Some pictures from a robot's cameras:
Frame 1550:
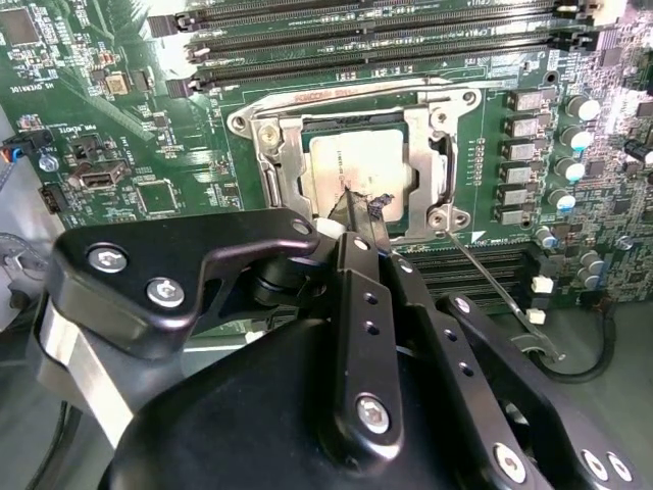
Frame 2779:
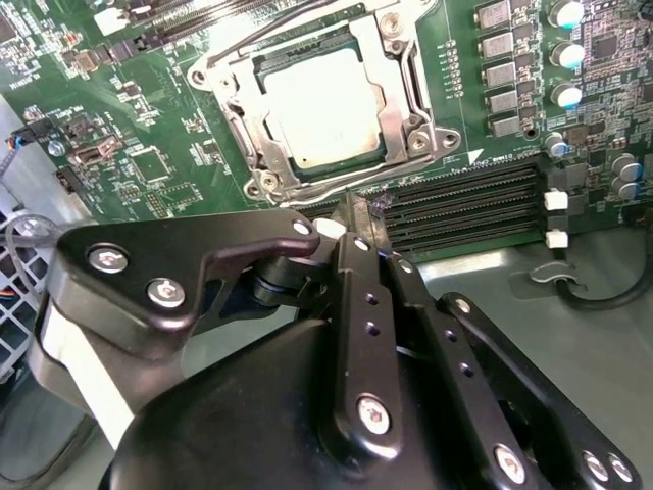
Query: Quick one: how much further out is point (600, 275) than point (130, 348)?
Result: 10.2 cm
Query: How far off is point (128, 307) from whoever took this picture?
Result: 6.7 cm
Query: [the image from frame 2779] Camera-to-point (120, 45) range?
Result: 16.5 cm
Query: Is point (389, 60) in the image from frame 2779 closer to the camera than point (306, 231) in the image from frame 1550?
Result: no
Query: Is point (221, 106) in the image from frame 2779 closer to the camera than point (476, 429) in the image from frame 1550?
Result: no
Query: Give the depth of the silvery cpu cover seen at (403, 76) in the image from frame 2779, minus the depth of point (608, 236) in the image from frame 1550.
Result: -4.2 cm
